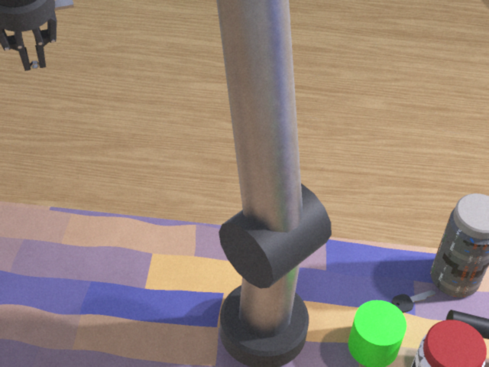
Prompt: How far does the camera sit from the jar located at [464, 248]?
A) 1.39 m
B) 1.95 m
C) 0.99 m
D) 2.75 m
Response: C) 0.99 m

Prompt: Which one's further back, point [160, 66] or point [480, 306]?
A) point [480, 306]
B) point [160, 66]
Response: B) point [160, 66]

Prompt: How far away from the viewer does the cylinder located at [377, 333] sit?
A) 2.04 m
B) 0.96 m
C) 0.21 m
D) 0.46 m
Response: B) 0.96 m

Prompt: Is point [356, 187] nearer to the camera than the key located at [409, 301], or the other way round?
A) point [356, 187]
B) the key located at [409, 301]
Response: B) the key located at [409, 301]

